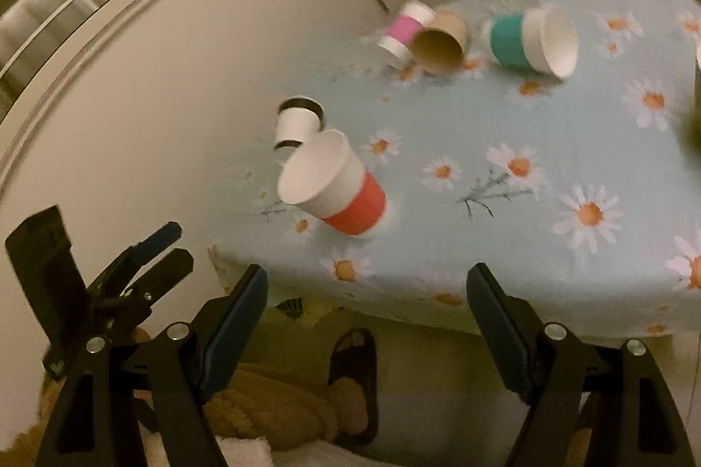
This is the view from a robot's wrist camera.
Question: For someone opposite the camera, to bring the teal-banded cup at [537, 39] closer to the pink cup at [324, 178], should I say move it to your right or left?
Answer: Right

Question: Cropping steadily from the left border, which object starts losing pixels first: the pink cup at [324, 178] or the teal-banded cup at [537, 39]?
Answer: The pink cup

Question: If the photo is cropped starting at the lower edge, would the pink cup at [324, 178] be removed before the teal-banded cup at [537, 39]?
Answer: Yes

